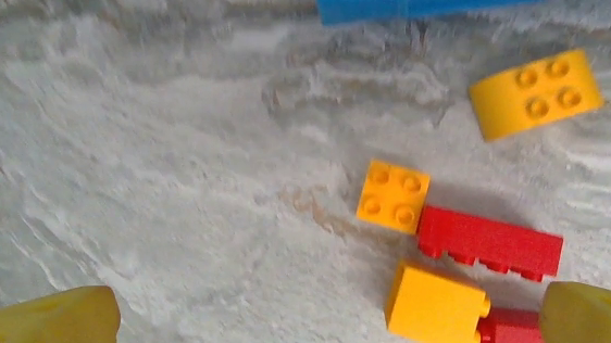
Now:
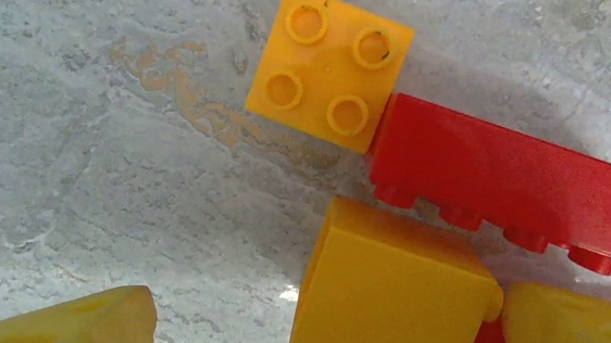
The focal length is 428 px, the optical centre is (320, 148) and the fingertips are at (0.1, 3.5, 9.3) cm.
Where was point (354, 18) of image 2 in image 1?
[403, 172]
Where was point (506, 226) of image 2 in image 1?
[487, 262]
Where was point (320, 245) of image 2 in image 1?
[398, 282]
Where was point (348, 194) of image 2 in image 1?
[408, 257]
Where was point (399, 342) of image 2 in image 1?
[442, 324]
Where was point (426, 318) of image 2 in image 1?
[453, 310]
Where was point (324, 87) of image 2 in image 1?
[393, 204]
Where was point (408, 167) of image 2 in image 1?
[436, 238]
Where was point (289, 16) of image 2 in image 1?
[374, 174]
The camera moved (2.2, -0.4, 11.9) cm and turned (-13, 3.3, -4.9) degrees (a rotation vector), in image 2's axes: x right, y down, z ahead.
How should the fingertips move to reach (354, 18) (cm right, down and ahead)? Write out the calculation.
In image 1: (403, 172)
Lens distortion: small
With the camera's turn undone = (403, 172) rotated by (13, -3.3, 4.9) degrees = (380, 81)
Disparity in y = 81 − 18 = 63 px
Pixels from centre = 81 − 148 = -67 px
Depth = (focal length × move down − pixels from centre × move ahead) / disparity = (428 × (-0.4) − (-67) × 11.9) / 63 = (-171.2 − (-797.3)) / 63 = 626.1 / 63 = 9.9 cm
Right of the camera = (x − centre x) × depth / focal length = (354 − 320) × 9.9 / 428 = 0.8 cm
Down from the camera = (y − centre y) × depth / focal length = (18 − 148) × 9.9 / 428 = -3.0 cm
From the fingertips = (right, down, depth) − fingertips = (0.8, -3.0, 9.9) − (0.1, 3.5, 9.3) = (0.7, -6.5, 0.6) cm
Between the fingers? no
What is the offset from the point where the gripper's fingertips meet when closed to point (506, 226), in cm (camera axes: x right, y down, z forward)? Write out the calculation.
In image 1: (487, 262)
Lens distortion: small
With the camera's turn undone = (487, 262) rotated by (13, -3.3, 4.9) degrees = (448, 173)
Disparity in x = 448 − 506 = -58 px
Pixels from centre = 448 − 320 = 128 px
Depth = (focal length × move right − pixels from centre × move ahead) / disparity = (428 × 2.2 − 128 × 11.9) / (-58) = (941.6 − 1523.2) / (-58) = -581.6 / (-58) = 10.0 cm
Right of the camera = (x − centre x) × depth / focal length = (506 − 320) × 10.0 / 428 = 4.3 cm
Down from the camera = (y − centre y) × depth / focal length = (226 − 148) × 10.0 / 428 = 1.8 cm
From the fingertips = (right, down, depth) − fingertips = (4.3, 1.8, 10.0) − (0.1, 3.5, 9.3) = (4.2, -1.7, 0.7) cm
Between the fingers? maybe
